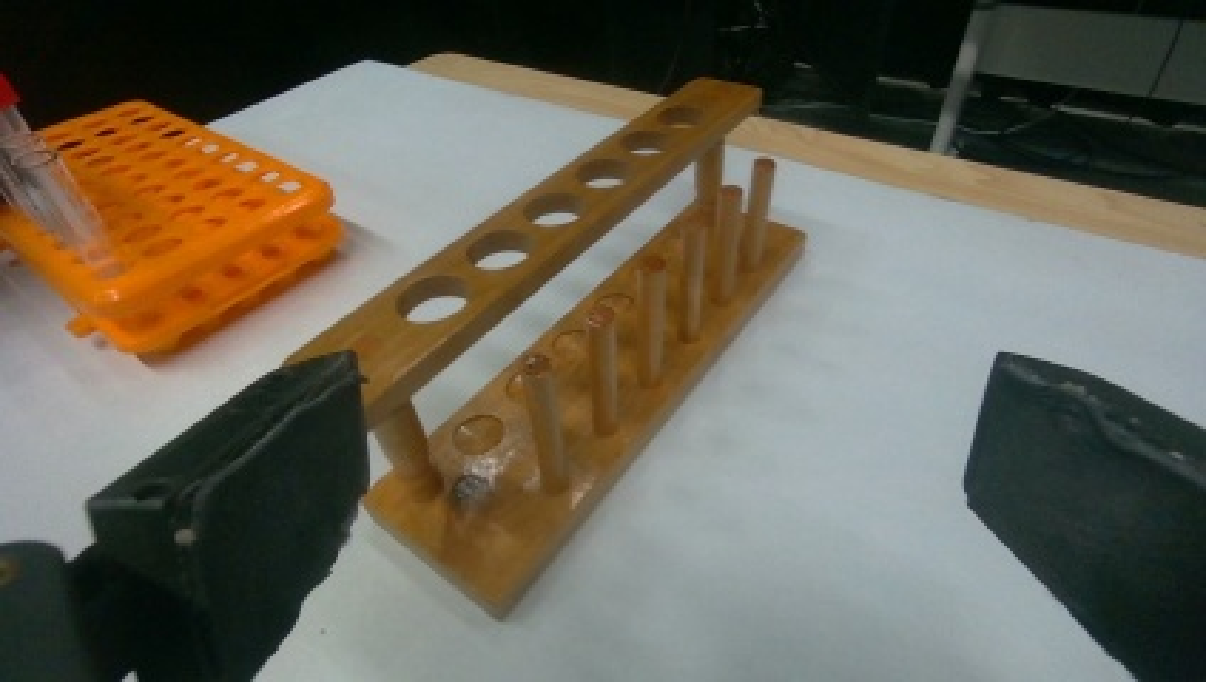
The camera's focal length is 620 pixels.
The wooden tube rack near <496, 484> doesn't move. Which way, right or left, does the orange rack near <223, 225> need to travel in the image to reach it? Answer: right
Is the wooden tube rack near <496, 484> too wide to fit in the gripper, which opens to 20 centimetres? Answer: no
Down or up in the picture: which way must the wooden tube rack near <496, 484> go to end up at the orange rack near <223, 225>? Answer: up
